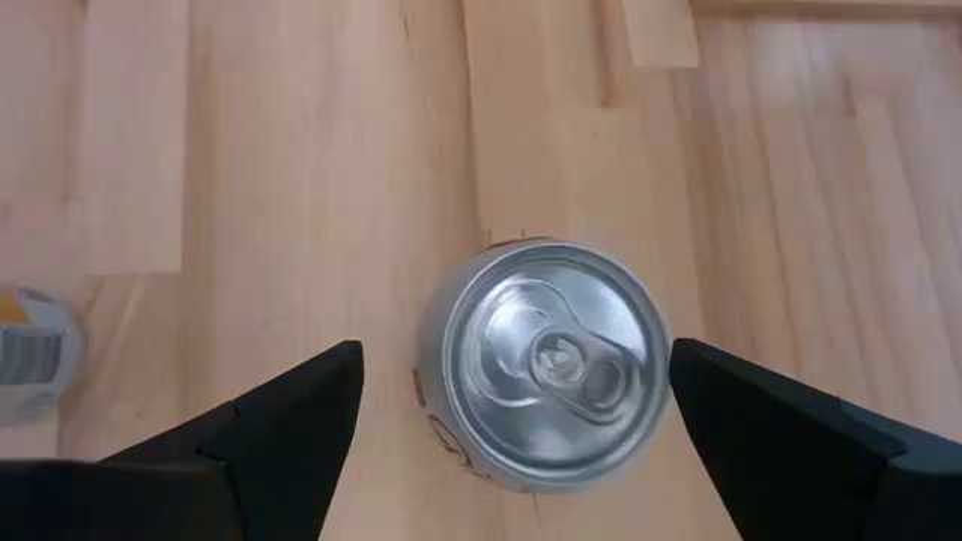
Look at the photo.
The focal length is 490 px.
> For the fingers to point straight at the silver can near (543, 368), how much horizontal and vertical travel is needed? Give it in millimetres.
right: 4 mm and down: 1 mm
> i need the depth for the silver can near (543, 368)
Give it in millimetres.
roughly 107 mm
